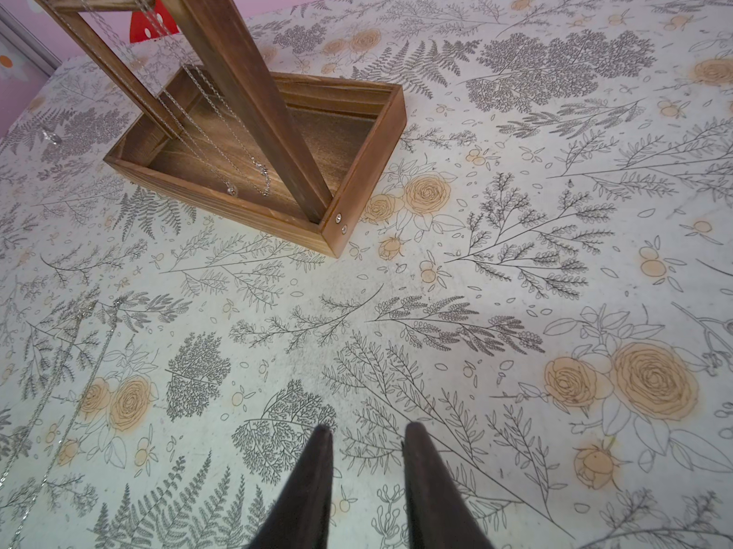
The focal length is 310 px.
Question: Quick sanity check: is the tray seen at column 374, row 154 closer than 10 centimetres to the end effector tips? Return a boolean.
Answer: false

